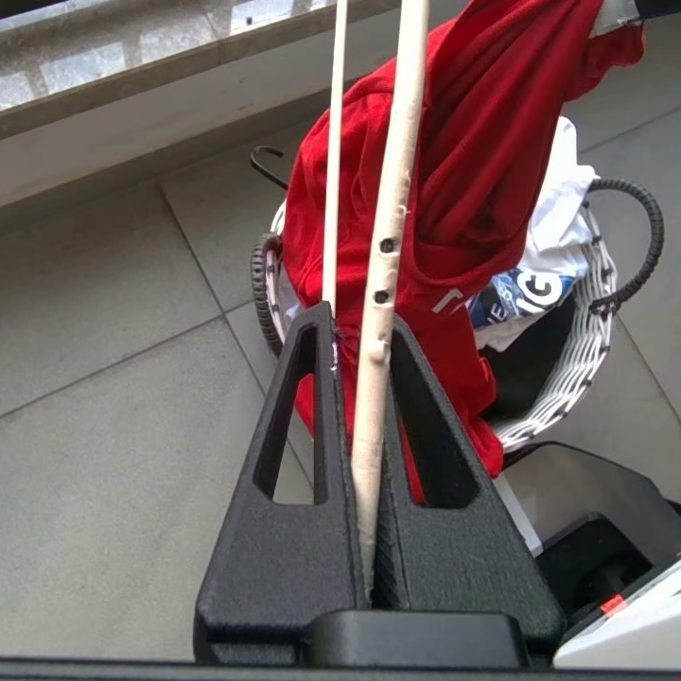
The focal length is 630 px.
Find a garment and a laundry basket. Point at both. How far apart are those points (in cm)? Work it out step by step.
Garment: at (524, 291), depth: about 64.3 cm
Laundry basket: at (596, 294), depth: about 66.5 cm
Gap across the image: about 8.6 cm
Depth gap = 66.5 - 64.3 = 2.2 cm
Distance = sqrt(gap across the image^2 + depth gap^2) = sqrt(8.6^2 + 2.2^2) = 8.9 cm
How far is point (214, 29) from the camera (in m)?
0.71
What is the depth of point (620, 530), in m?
0.70
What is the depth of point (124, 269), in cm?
91.2
